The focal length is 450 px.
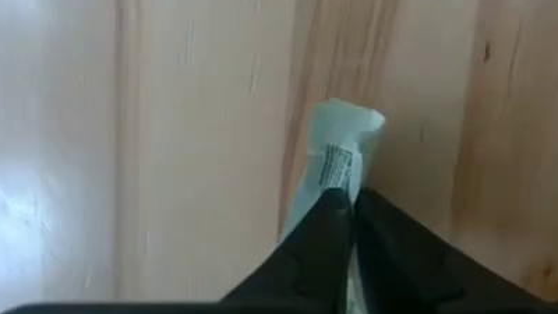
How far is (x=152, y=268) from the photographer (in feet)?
0.467

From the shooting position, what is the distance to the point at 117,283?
0.487ft

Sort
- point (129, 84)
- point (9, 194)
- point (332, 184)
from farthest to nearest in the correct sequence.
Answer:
point (9, 194) → point (129, 84) → point (332, 184)

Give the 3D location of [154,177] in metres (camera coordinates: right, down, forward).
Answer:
(-0.036, 0.006, 0.136)

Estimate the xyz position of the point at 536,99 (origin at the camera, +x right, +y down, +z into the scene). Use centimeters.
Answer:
(5.7, -1.3, 9.6)

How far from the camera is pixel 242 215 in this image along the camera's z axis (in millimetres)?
128

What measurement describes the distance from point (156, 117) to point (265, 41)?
40 millimetres

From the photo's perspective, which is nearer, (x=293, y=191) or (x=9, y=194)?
(x=293, y=191)

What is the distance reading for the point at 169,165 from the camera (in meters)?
0.133

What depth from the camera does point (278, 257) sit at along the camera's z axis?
0.072 metres

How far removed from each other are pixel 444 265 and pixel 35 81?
0.133 m

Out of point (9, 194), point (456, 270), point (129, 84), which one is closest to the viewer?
point (456, 270)

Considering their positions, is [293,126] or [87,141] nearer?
[293,126]

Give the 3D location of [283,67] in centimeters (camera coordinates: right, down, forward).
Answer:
(0.1, -2.3, 11.5)

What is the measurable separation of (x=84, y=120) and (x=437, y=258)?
0.371 feet

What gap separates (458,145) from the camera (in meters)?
0.103

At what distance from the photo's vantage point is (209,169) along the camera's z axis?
0.129 m

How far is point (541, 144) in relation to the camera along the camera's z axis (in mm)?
97

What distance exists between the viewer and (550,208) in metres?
0.099

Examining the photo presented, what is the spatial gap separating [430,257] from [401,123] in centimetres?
4.4

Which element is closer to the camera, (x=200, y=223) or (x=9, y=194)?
(x=200, y=223)

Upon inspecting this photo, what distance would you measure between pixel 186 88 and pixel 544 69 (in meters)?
0.090
